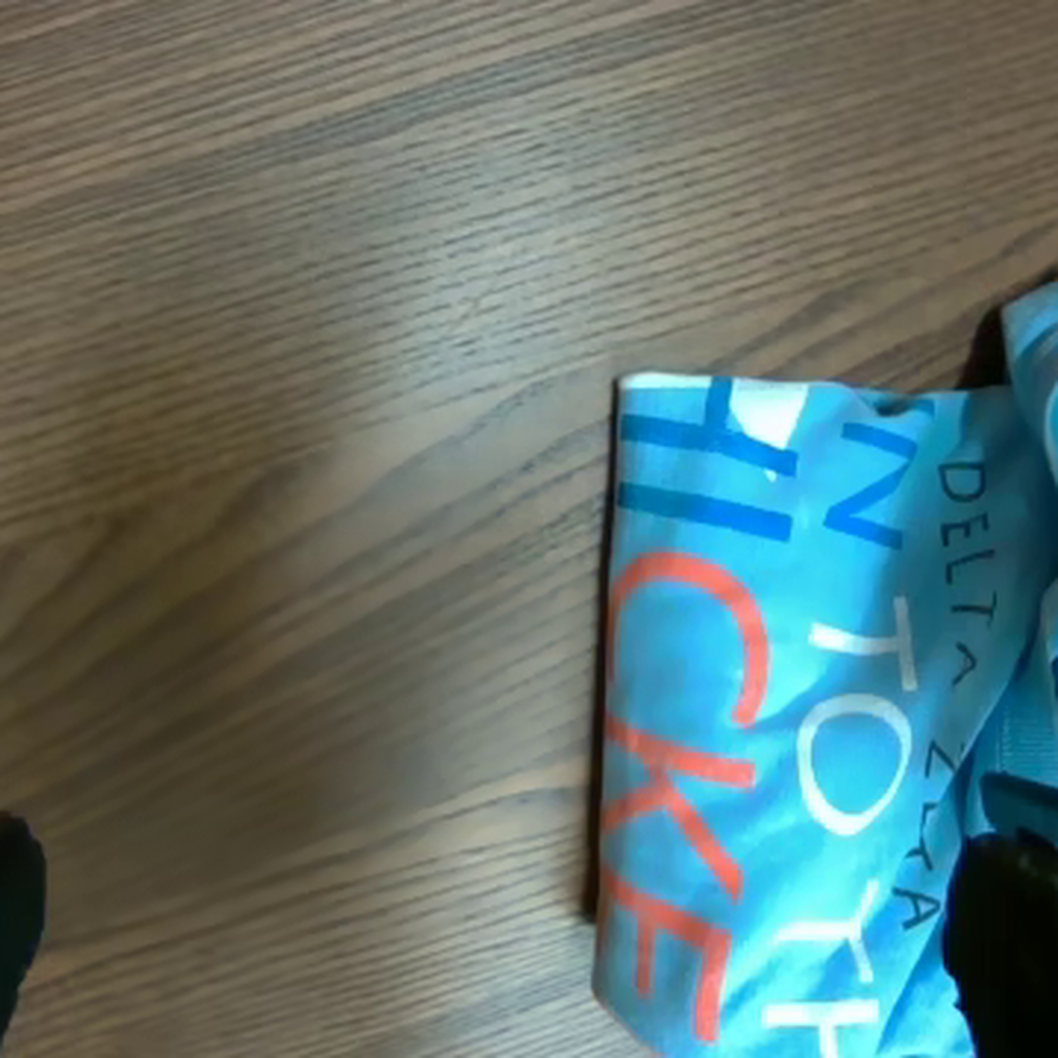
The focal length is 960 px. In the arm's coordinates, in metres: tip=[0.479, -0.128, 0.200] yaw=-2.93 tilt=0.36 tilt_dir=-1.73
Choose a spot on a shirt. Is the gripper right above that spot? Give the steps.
Shirt: at (850, 677)
Spot straight below the gripper: (406, 562)
Error right in the image ~ 0.121 m
Error up in the image ~ -0.025 m
Image right, in the arm's axes = (cos(yaw), sin(yaw)) = (cos(-2.93), sin(-2.93)) = (-0.978, -0.210)
Image up, in the arm's axes = (-sin(yaw), cos(yaw)) = (0.210, -0.978)
Move = error right * image right + error up * image up = 0.121 * (-0.978, -0.210) + (-0.025) * (0.210, -0.978) = (-0.124, -0.001) m
Target = tip + move = (0.479, -0.128) + (-0.124, -0.001) = (0.355, -0.129) m
Length of the move = sqrt((-0.124)**2 + (-0.001)**2) = 0.124 m
Lined up (within 0.02 m)? 0.124 >= 0.02, so no
